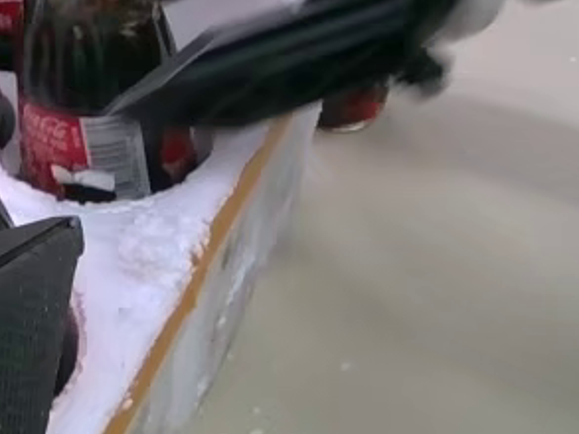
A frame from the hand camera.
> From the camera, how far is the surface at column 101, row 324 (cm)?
Roughly 18.3 centimeters.
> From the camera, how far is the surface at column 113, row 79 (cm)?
Roughly 21.0 centimeters.
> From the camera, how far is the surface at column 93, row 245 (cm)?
Roughly 20.3 centimeters.
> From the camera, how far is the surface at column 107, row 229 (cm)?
Roughly 20.8 centimeters.
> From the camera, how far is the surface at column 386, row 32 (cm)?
Roughly 19.6 centimeters.
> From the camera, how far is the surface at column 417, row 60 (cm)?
Roughly 21.2 centimeters.
